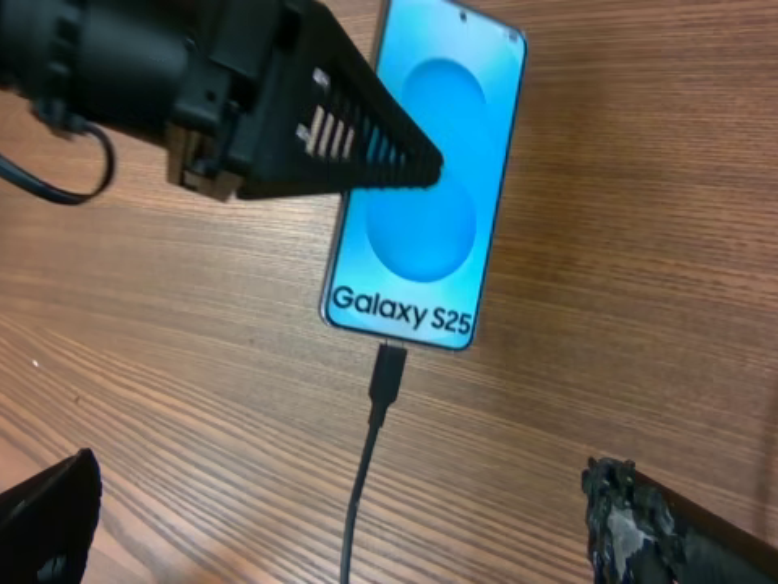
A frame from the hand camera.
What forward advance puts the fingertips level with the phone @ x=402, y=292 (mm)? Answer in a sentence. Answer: The gripper's remaining advance to be level with the phone @ x=402, y=292 is 128 millimetres.
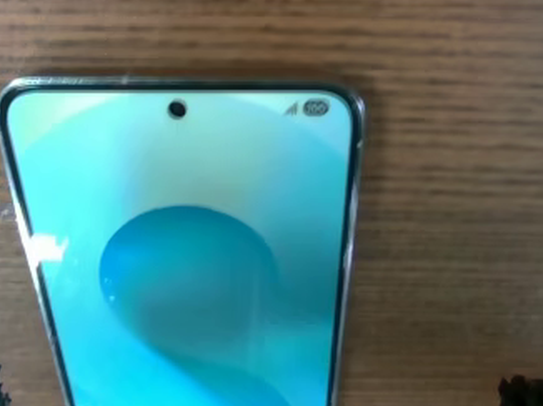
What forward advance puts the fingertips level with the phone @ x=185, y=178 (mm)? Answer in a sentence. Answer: The gripper's remaining advance to be level with the phone @ x=185, y=178 is 31 millimetres.
